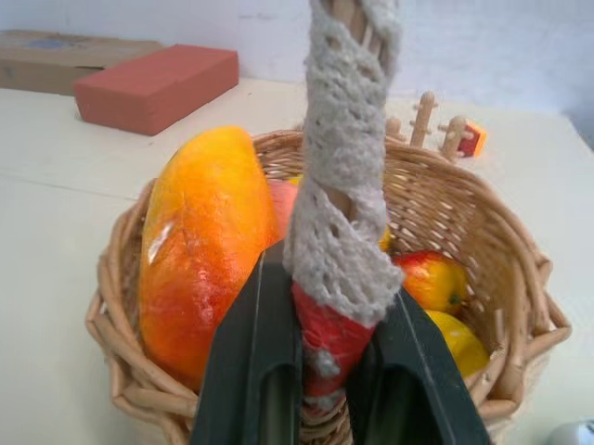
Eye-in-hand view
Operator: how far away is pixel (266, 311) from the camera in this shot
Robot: ~0.063 m
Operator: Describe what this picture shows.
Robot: A gripper is positioned at a wicker basket holding several colourful fruits on a pale table, with a reddish box and a brown cardboard box behind it.
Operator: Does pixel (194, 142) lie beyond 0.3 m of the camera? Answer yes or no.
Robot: No
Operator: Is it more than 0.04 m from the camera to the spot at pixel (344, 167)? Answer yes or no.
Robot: Yes
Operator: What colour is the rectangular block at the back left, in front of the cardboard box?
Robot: Brownish red
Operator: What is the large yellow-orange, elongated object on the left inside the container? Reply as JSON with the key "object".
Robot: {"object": "fruit"}
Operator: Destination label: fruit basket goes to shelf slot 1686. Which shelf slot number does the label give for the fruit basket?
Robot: Slot 1686
